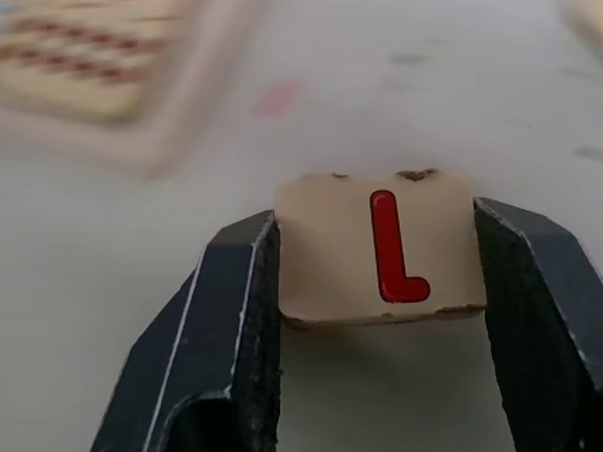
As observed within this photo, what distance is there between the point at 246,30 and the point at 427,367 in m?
0.084

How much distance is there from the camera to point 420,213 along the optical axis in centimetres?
9.8

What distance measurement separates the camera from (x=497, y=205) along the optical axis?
0.095 metres

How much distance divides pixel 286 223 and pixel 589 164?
0.210ft

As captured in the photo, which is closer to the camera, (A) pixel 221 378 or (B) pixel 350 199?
(A) pixel 221 378

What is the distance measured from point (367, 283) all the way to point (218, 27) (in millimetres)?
72

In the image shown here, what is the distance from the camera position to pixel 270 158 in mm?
114

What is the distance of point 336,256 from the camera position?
9.7 cm

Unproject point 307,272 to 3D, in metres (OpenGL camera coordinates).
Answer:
(0.001, -0.008, -0.096)

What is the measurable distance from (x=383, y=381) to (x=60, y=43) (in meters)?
0.101

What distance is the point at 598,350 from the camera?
6.0cm

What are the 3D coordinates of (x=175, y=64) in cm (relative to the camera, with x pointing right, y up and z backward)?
(-2.8, 3.6, -12.2)

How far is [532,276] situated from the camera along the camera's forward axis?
7.1 centimetres

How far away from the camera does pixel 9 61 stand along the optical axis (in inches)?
4.83

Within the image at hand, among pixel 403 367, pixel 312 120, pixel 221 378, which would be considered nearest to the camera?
pixel 221 378

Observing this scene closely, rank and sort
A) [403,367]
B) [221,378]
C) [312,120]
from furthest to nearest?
[312,120]
[403,367]
[221,378]

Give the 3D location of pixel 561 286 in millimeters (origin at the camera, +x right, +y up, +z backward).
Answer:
(31, -7, -66)

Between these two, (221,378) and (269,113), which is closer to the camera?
(221,378)

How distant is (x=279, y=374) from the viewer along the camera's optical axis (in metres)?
0.092

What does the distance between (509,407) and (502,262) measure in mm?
21

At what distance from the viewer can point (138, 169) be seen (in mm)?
113
